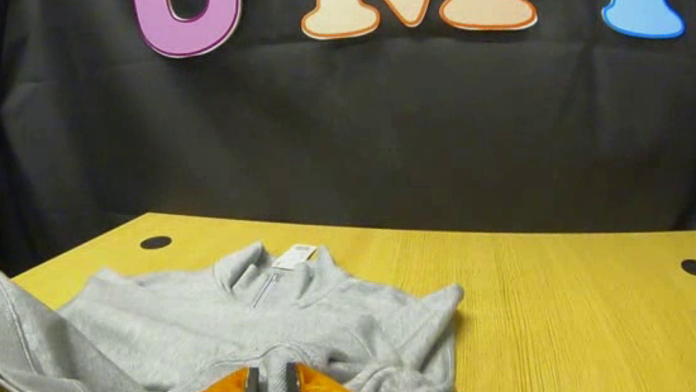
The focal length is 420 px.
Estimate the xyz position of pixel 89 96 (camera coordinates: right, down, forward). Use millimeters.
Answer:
(-548, -247, 715)

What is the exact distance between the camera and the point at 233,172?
0.70 metres

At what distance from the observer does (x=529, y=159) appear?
58.4cm

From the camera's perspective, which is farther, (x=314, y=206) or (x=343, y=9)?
(x=314, y=206)

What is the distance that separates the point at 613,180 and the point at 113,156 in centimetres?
95.8

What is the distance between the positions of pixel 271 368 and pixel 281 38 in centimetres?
59.1

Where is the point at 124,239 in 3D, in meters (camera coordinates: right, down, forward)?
(-0.400, 0.093, 0.647)

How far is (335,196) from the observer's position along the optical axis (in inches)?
26.49

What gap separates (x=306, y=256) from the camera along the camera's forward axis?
57.3cm

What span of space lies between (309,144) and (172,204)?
12.70 inches

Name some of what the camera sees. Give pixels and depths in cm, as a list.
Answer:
- wooden table [599, 343]: 33.1 cm
- grey garment [232, 330]: 37.3 cm

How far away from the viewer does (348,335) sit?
1.142 ft

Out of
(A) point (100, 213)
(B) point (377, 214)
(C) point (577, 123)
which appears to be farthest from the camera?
(A) point (100, 213)

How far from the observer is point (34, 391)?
0.462 ft

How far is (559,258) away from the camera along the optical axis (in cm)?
52.4

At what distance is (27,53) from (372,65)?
0.82 meters

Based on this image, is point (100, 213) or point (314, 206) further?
point (100, 213)

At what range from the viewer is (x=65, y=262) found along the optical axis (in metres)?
0.55
